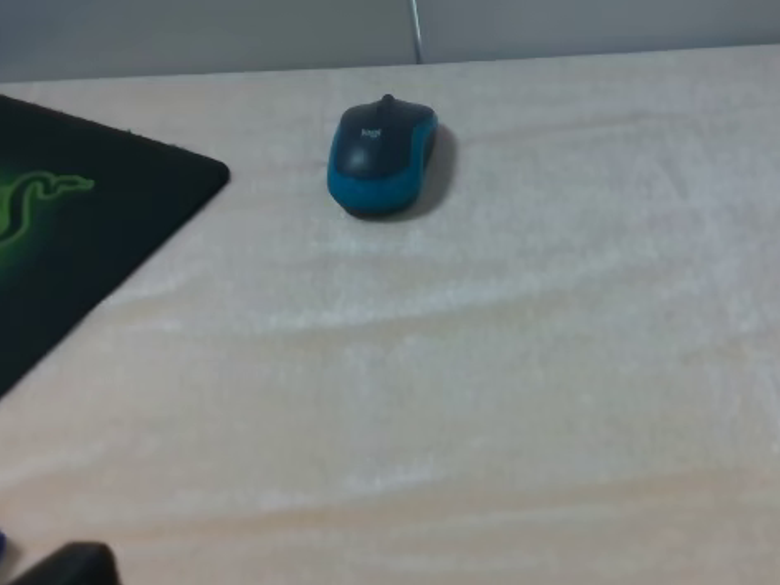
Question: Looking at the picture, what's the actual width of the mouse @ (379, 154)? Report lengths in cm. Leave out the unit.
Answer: 5.3

